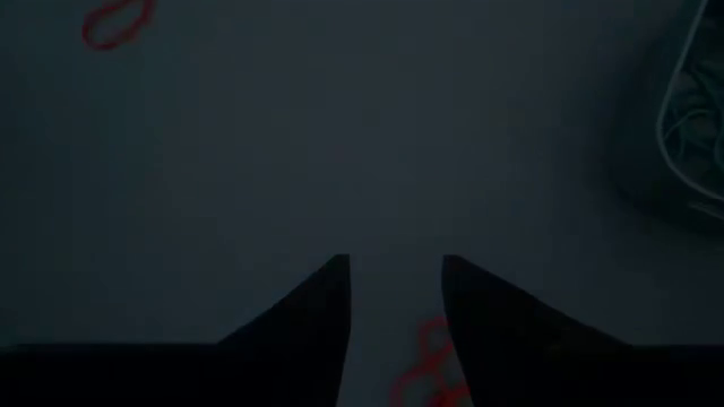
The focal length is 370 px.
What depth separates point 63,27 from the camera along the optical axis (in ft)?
0.931

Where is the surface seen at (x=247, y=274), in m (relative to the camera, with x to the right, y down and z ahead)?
(-0.075, 0.043, 0.234)

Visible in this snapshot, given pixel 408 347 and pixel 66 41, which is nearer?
pixel 408 347

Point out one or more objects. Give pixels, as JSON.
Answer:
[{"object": "red band", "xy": [424, 366]}]

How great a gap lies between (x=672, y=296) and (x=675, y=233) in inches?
1.48

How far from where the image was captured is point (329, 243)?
23.3 centimetres

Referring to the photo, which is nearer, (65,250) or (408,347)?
(408,347)

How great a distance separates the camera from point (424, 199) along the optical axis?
23.4cm

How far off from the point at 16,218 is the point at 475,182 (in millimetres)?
315

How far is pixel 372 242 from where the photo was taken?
0.759 feet

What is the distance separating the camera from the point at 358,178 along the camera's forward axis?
24.1cm

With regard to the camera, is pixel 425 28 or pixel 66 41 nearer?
pixel 425 28

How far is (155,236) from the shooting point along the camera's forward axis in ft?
0.799

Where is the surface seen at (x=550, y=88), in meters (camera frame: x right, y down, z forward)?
(0.123, -0.078, 0.243)

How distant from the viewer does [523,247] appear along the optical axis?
0.734 ft

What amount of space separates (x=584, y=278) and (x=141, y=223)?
28.4 cm

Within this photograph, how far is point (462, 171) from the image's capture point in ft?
0.775

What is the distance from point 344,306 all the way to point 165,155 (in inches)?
8.72
